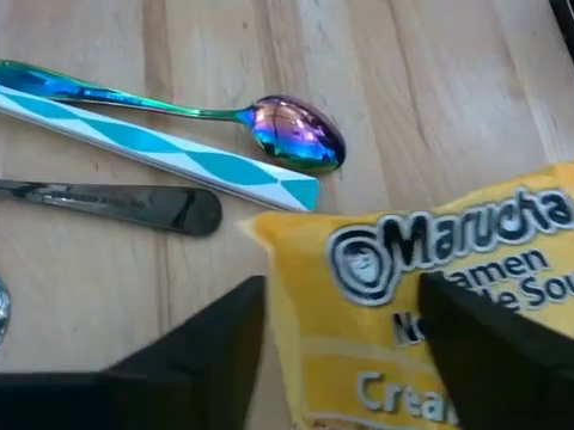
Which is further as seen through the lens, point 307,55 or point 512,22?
point 512,22

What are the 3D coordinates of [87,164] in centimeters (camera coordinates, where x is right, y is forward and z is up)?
(-6.9, 13.7, 1.8)

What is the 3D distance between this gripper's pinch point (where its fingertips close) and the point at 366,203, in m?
0.058

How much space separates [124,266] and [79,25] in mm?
98

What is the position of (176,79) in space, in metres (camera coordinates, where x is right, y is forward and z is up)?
(-0.044, 0.156, 0.054)

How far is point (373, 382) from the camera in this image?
9.2 centimetres

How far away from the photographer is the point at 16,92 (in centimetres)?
12.8

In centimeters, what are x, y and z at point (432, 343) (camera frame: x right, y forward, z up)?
(3.6, 9.3, -3.2)

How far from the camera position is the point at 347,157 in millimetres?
163

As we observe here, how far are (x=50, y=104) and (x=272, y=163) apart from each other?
77 mm

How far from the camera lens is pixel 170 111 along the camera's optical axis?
0.146 metres

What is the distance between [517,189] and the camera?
11.3cm

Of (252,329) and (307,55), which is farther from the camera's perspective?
(307,55)

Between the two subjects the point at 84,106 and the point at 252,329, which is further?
the point at 84,106

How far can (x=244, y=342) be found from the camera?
81mm

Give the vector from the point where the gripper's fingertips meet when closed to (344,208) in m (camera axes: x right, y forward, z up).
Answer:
(0.009, 0.046, 0.023)

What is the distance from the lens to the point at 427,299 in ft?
0.314

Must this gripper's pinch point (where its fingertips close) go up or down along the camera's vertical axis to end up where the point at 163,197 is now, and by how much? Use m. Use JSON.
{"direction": "up", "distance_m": 0.026}

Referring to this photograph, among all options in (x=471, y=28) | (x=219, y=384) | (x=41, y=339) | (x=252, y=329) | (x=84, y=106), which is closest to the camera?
(x=219, y=384)

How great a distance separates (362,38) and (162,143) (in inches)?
4.41

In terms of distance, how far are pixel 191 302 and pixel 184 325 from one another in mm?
59

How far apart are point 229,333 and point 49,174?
0.325ft

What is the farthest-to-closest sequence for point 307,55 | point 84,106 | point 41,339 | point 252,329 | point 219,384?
point 307,55 > point 84,106 > point 41,339 > point 252,329 > point 219,384

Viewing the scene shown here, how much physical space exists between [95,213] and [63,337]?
40 millimetres

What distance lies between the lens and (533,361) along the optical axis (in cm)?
5.8

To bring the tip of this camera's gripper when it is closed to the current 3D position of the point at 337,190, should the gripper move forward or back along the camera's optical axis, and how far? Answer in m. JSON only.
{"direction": "forward", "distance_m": 0.048}

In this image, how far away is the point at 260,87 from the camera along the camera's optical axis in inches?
6.44
